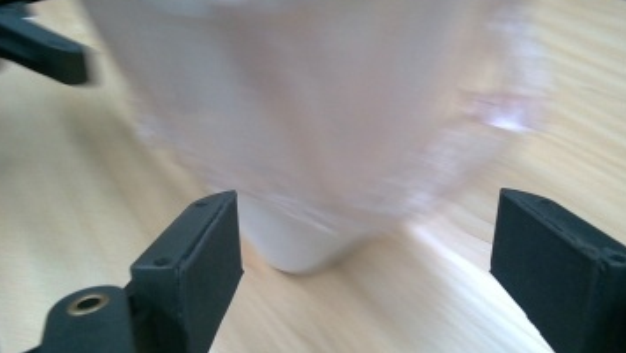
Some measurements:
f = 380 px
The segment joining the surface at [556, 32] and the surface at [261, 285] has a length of 36.3 cm.
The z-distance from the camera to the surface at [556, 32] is 35.8 cm.
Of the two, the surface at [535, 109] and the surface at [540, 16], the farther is the surface at [540, 16].
